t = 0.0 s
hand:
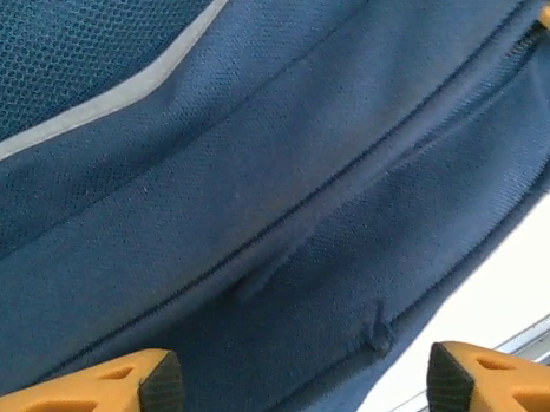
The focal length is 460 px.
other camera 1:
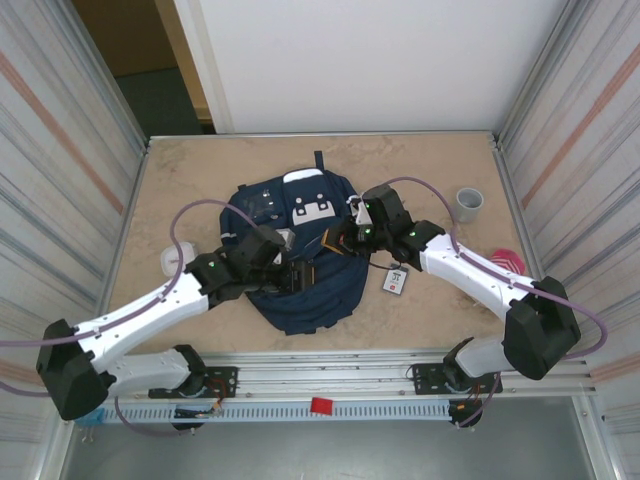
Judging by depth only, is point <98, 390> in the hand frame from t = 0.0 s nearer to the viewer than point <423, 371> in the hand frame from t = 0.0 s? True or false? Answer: True
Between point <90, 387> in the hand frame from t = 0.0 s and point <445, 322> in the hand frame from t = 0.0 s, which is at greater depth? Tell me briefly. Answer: It's point <445, 322> in the hand frame from t = 0.0 s.
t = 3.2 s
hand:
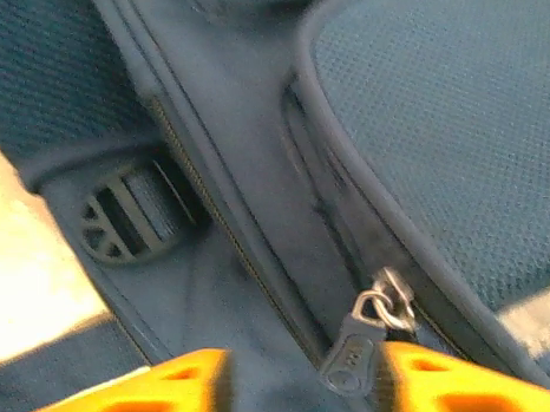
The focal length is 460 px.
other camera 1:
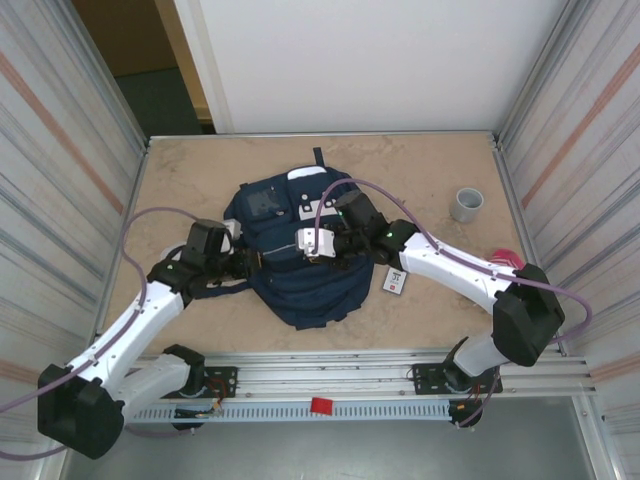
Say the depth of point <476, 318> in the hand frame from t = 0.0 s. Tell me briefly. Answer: Its depth is about 32.3 centimetres.
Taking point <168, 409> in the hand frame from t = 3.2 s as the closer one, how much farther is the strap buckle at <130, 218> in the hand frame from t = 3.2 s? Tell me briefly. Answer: I'd say 10.8 centimetres.
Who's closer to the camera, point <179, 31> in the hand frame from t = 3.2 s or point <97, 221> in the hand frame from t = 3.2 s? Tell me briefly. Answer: Point <179, 31> in the hand frame from t = 3.2 s is nearer the lens.
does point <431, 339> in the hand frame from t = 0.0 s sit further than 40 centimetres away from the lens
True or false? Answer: False
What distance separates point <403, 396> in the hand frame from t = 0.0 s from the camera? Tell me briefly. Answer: Point <403, 396> in the hand frame from t = 0.0 s sits about 29.4 centimetres away.
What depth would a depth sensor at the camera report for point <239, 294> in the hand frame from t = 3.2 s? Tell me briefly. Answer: 19.2 centimetres, roughly.
